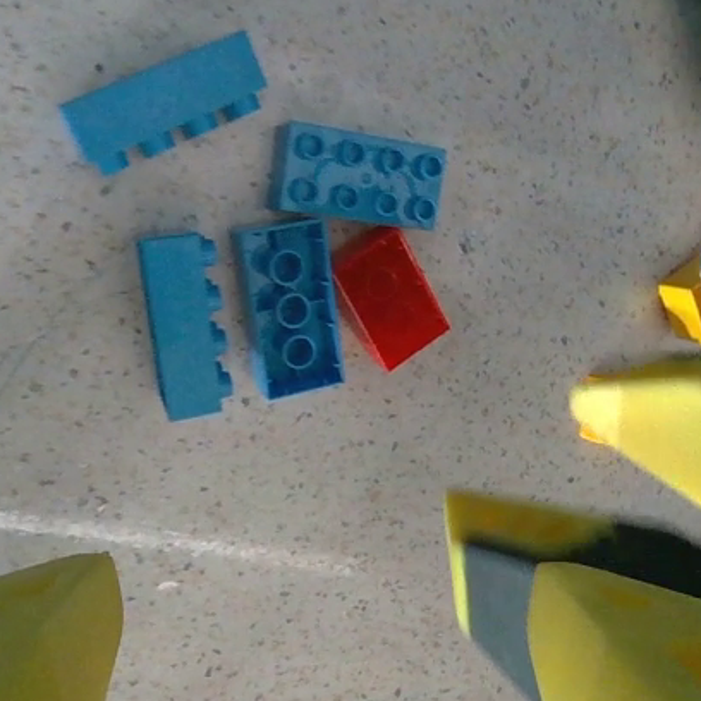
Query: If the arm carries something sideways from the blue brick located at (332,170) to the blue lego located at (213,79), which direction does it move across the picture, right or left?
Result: Left.
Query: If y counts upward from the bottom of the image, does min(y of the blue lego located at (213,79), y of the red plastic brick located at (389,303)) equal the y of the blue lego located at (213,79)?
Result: No.
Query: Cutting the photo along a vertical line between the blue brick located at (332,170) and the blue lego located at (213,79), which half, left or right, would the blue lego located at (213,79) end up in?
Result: Left.
